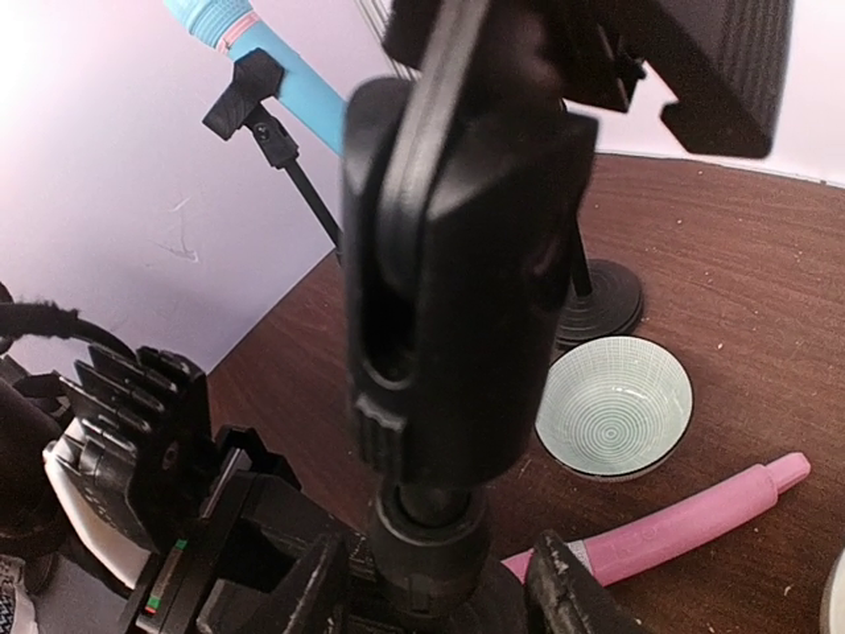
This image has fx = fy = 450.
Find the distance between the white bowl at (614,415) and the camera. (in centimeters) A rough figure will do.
31cm
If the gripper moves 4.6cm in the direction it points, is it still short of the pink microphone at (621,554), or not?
yes
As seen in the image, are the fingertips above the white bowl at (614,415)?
no
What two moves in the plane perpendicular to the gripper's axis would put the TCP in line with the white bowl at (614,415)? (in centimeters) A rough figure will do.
right: 14cm, down: 11cm
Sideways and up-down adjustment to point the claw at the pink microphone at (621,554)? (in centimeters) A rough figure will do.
right: 11cm, down: 14cm
